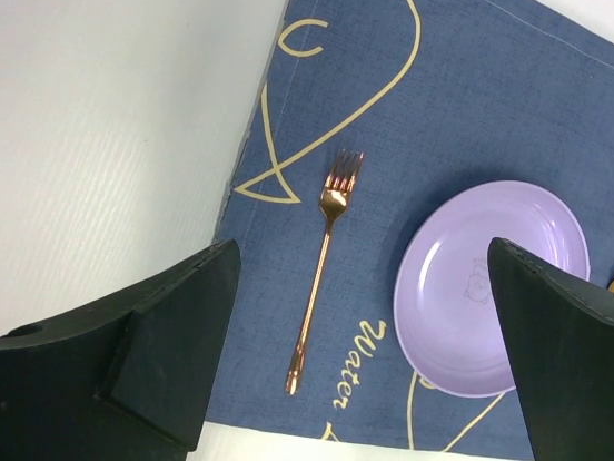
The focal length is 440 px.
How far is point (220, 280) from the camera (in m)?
0.13
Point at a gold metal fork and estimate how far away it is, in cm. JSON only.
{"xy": [339, 182], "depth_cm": 34.9}
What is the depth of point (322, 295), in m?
0.36
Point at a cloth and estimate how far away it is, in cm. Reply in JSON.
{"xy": [414, 62], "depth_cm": 35.4}
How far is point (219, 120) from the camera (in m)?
0.32
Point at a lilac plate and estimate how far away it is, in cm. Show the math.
Pixel: (448, 333)
Opposite edges: (421, 374), (546, 190)
Apparent size = sqrt((546 - 421)^2 + (374 - 190)^2) = 222 px
Physical size: about 19.4 cm
Distance from the camera = focal length * physical size / apparent size = 440 * 19.4 / 222 = 38.5 cm
